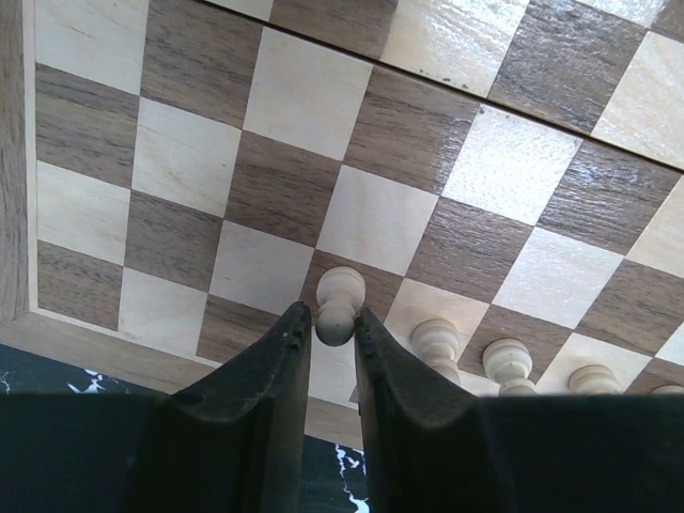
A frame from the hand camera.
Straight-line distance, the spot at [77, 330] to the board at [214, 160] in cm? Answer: 9.2 cm
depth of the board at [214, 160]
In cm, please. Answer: 13.9 cm
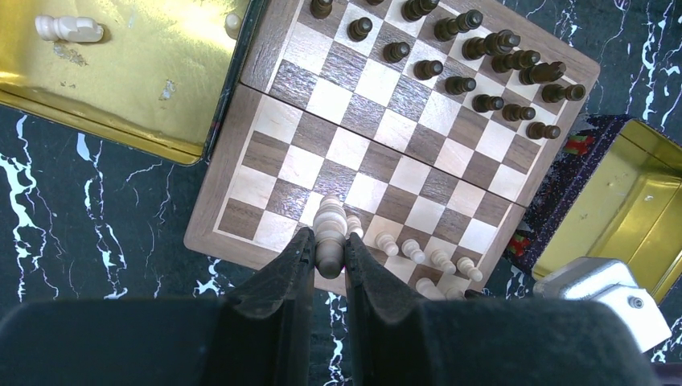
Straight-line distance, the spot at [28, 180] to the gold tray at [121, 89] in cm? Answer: 10.9 cm
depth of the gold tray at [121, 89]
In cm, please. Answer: 27.0 cm
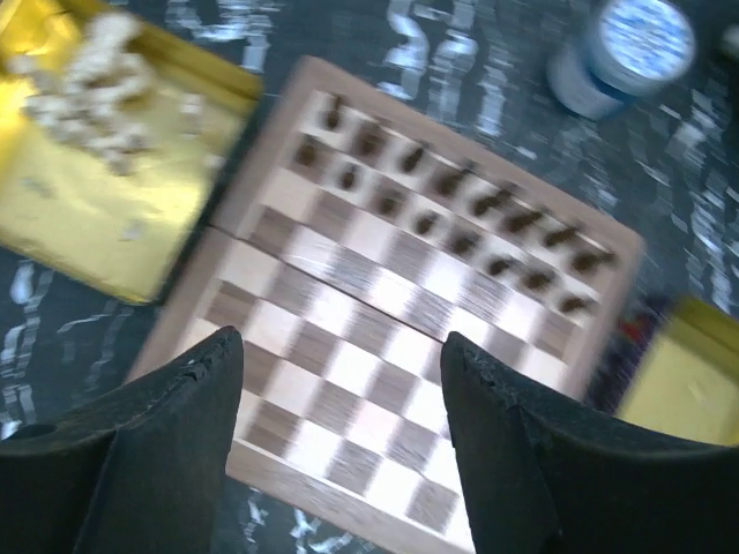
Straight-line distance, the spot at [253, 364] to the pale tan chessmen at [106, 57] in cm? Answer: 22.2 cm
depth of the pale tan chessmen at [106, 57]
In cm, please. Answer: 31.6 cm
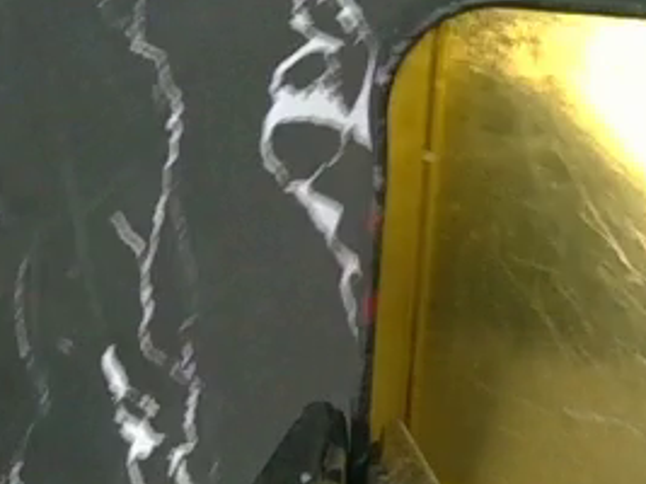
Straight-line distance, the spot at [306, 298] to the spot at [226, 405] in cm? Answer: 3.3 cm
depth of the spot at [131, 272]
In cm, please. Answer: 23.7 cm
